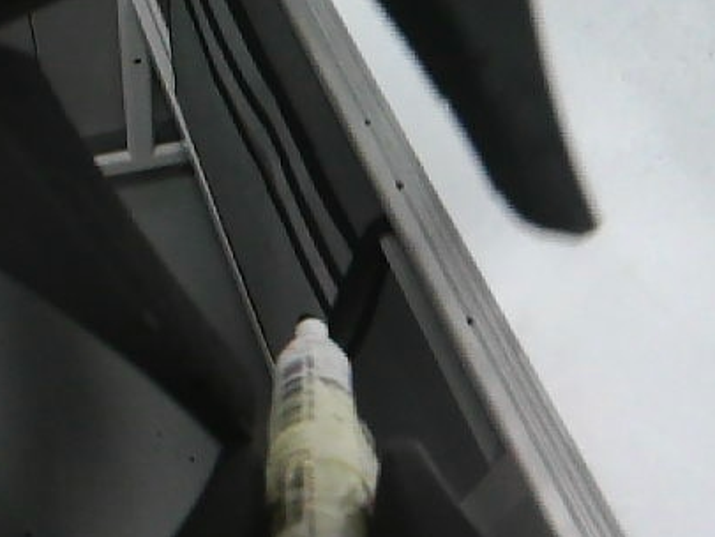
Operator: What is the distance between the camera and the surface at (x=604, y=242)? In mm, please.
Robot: The depth is 286 mm.
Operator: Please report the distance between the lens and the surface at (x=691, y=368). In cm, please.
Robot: 26.4 cm from the camera.
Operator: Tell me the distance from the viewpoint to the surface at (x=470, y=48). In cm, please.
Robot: Approximately 10.1 cm.
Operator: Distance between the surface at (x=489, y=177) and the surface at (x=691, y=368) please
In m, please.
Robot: It's about 0.179 m.
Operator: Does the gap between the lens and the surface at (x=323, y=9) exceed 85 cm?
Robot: No.
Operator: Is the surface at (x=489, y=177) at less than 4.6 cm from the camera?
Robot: No.
